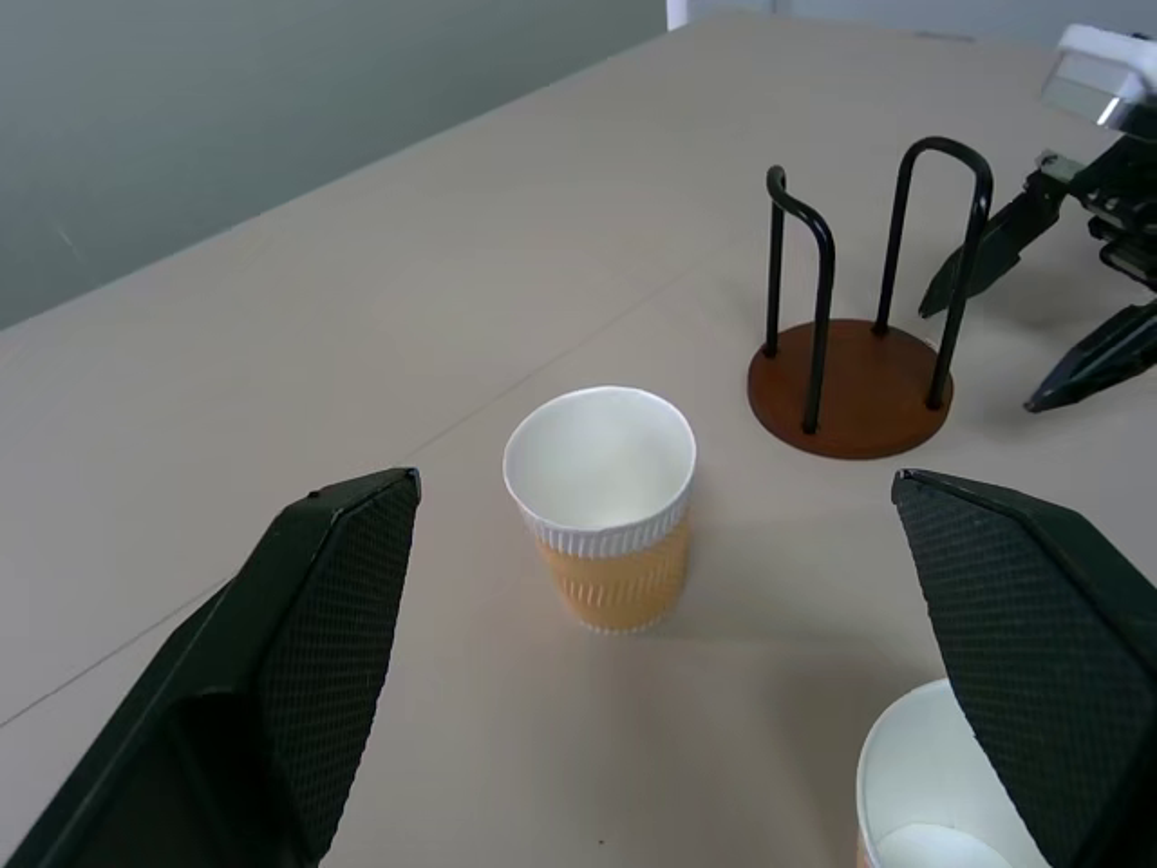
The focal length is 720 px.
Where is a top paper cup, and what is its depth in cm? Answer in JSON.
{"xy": [601, 462], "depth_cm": 29.5}
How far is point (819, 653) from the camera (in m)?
0.284
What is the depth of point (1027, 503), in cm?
7.9
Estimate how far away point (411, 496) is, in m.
0.100
